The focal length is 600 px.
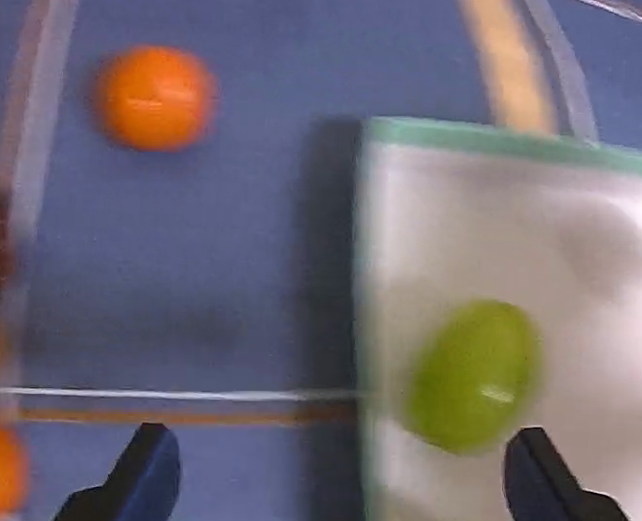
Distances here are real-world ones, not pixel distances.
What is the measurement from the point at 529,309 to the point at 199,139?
0.140m

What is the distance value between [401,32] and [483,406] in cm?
17.3

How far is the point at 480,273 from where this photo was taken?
0.218 meters

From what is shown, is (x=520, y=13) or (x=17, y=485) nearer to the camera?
(x=17, y=485)

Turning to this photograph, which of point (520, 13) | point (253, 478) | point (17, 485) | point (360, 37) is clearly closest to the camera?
point (17, 485)

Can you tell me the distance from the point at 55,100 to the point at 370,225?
0.134 meters

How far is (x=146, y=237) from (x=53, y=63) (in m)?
0.091

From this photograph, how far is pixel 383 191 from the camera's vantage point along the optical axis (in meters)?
0.222

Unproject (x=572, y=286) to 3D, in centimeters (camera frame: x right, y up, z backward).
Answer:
(10.1, -1.0, -22.5)

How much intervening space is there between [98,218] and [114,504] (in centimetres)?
13.6

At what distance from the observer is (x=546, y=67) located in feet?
0.872

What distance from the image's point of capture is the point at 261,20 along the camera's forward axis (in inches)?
9.69

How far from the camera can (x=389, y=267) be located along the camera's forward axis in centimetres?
21.1

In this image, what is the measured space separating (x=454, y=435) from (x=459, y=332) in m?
0.031

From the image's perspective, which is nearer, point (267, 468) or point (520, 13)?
point (267, 468)

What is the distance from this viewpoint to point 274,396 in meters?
0.190

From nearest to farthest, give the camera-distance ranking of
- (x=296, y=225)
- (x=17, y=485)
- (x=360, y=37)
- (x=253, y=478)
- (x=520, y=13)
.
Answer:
(x=17, y=485) → (x=253, y=478) → (x=296, y=225) → (x=360, y=37) → (x=520, y=13)

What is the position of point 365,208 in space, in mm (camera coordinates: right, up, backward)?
(14, 17, -190)

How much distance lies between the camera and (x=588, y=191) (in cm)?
24.2

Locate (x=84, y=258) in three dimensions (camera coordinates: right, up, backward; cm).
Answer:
(-8.1, 0.1, -19.4)

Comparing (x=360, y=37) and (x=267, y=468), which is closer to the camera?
(x=267, y=468)

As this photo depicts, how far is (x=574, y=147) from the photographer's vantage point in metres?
0.221

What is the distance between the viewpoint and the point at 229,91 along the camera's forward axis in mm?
229
